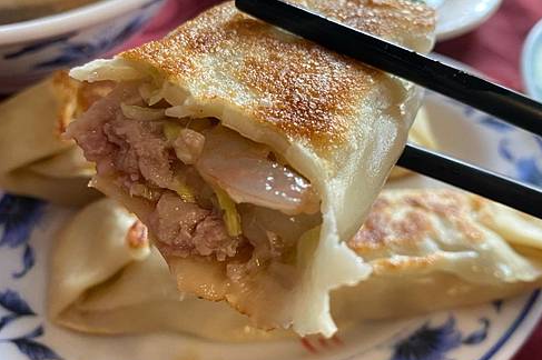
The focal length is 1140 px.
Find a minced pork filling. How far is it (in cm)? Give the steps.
Pixel: (196, 180)
Opposite edges: (80, 116), (298, 236)
Span in pixels = √((298 − 80)² + (236 − 116)²) = 249 px
Real span ≈ 4.3 cm
Distance = focal length × real span ÷ span in pixels = 1140 × 4.3 ÷ 249 = 19.7 cm
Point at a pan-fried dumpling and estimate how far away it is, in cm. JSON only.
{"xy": [391, 242], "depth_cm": 24.8}
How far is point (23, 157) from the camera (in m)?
0.268
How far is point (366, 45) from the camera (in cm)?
20.3
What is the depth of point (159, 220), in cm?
20.0
